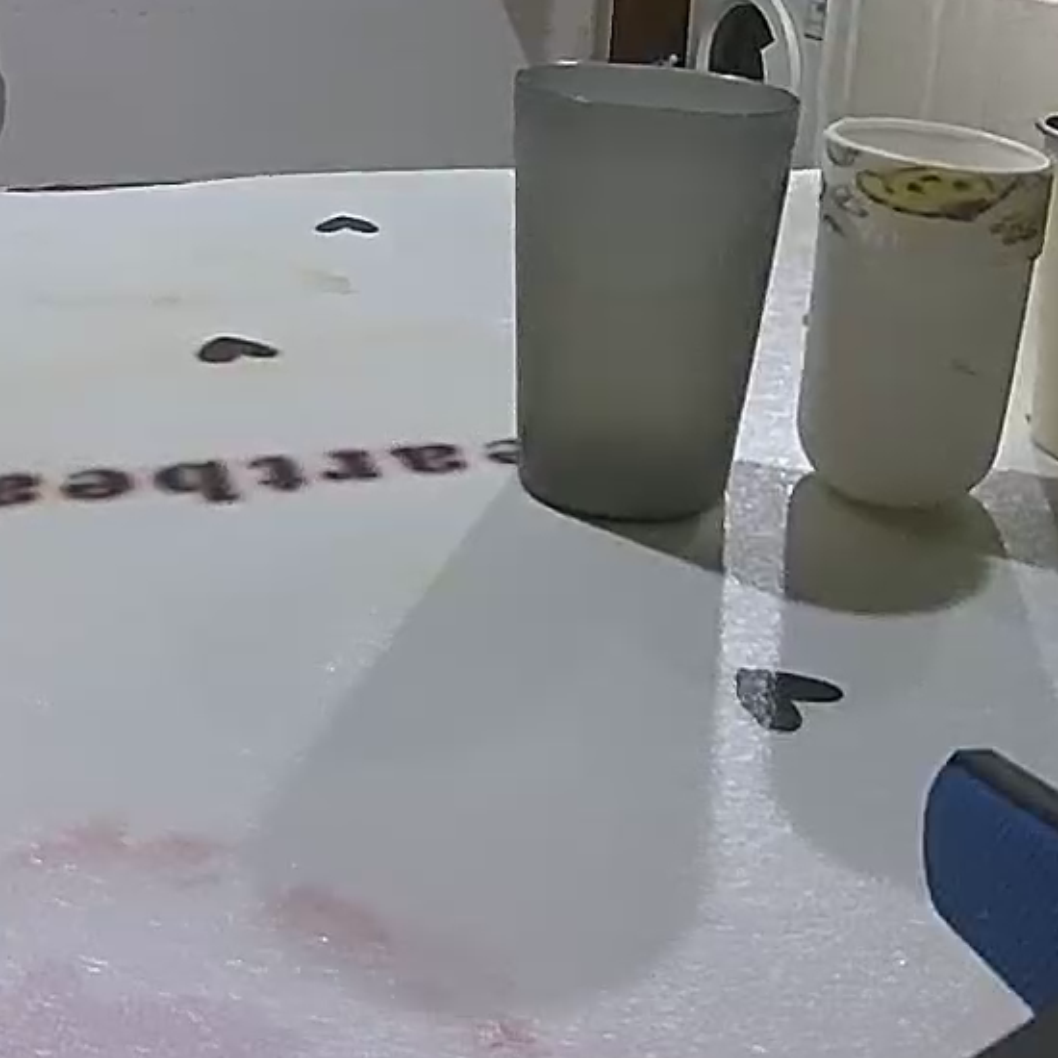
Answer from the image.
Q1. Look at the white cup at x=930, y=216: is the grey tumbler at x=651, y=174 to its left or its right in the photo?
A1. Left.

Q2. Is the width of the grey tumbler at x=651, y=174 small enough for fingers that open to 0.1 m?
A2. Yes.

